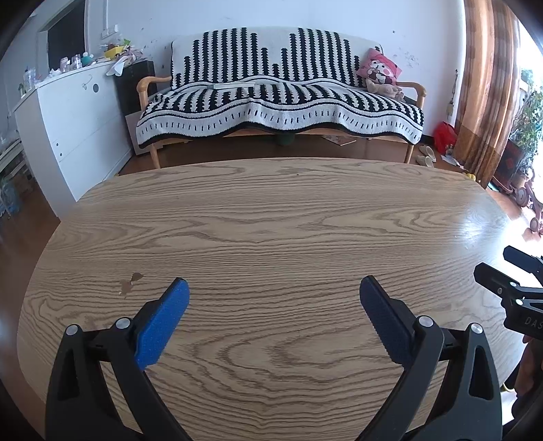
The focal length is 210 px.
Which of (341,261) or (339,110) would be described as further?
(339,110)

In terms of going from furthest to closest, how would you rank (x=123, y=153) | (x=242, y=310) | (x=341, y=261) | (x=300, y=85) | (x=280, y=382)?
(x=123, y=153)
(x=300, y=85)
(x=341, y=261)
(x=242, y=310)
(x=280, y=382)

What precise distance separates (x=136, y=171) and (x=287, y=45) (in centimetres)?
142.1

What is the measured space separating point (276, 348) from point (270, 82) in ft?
4.639

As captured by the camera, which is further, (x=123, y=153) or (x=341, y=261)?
(x=123, y=153)

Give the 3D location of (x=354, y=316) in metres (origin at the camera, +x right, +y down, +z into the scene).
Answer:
(0.089, 0.104, 0.200)

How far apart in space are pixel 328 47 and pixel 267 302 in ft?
5.399

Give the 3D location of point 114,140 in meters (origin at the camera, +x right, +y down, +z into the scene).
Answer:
(-1.159, -0.585, 1.152)

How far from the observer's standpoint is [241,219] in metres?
0.306

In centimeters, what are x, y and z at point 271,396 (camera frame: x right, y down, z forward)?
(0.0, 16.1, 14.3)

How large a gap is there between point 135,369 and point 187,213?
29.6 cm

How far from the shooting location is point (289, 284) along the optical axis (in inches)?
9.14

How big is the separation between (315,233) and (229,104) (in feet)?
2.797

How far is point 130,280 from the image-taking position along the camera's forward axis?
8.88 inches

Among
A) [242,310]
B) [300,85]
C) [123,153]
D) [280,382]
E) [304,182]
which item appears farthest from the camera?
[123,153]

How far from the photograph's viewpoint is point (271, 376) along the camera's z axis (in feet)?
0.520

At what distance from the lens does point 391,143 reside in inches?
64.93

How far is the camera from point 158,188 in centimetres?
37.1

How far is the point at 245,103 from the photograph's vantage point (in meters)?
0.871

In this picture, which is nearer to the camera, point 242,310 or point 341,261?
point 242,310

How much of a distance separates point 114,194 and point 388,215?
535mm

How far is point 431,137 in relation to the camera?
1733 mm

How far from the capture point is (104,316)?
0.600 feet
